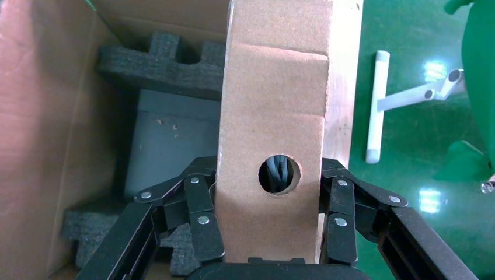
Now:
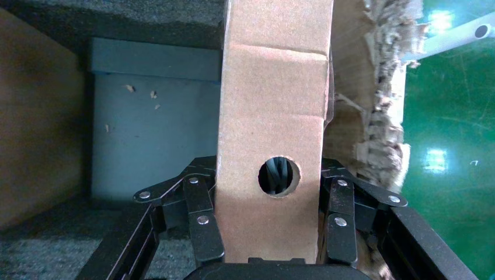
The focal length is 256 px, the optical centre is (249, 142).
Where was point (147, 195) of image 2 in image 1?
on the gripper
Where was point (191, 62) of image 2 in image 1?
[202, 108]
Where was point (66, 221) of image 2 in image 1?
[110, 207]
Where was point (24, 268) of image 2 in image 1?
[87, 231]
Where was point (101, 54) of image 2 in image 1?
[144, 99]
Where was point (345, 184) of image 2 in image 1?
on the gripper
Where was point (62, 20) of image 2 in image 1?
[127, 80]
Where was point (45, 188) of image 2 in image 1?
[96, 184]
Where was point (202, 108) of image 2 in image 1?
[207, 139]
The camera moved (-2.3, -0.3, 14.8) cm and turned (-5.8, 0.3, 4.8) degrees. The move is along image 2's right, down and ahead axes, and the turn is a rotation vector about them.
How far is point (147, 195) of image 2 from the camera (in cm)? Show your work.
Match in image 1: it moves with the camera, so can't triangulate
Depth by eye ≈ 10.7 cm
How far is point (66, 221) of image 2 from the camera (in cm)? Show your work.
Match in image 1: (110, 207)
Lens distortion: small
Corrected for the turn = (110, 207) rotated by (5.8, -0.3, -4.8) degrees = (116, 191)
Shift in x = 116 - 66 = 50 px
Pixels from centre = 116 - 249 = -133 px
Depth = (focal length × move right - pixels from centre × move ahead) / shift = (256 × (-2.3) - (-133) × 14.8) / 50 = (-588.8 - (-1968.4)) / 50 = 1379.6 / 50 = 27.6 cm
